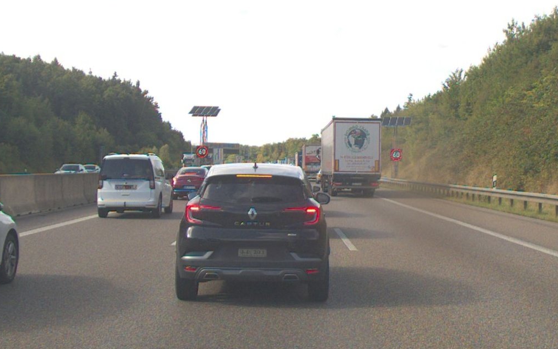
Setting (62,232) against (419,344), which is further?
(62,232)

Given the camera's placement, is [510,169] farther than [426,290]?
Yes

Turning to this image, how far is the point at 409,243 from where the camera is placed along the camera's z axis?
1826cm

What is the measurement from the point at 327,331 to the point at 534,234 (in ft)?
44.2

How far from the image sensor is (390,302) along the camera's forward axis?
10.2 metres

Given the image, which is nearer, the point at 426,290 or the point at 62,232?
the point at 426,290

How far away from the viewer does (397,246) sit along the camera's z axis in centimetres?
1776

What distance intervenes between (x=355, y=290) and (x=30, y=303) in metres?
3.95

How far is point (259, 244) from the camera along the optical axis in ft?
32.1

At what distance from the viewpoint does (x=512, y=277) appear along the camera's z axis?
1271 centimetres

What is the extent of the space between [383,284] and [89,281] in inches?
154

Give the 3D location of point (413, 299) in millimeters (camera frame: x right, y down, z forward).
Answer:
(1599, 1413, 10543)

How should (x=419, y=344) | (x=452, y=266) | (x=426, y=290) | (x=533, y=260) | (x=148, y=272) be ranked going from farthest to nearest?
1. (x=533, y=260)
2. (x=452, y=266)
3. (x=148, y=272)
4. (x=426, y=290)
5. (x=419, y=344)

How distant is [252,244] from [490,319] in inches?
105

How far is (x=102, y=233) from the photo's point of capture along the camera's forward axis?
20229mm

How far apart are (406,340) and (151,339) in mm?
2289

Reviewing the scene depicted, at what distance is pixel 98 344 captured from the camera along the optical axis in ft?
25.7

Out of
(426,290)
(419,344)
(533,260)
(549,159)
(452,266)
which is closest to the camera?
(419,344)

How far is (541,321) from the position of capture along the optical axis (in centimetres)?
910

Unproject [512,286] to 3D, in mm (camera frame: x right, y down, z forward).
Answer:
(3090, 1414, 11657)

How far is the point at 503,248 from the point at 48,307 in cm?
1033

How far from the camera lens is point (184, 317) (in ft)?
30.1

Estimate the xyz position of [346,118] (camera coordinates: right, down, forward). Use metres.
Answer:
(3.53, -2.78, 46.24)
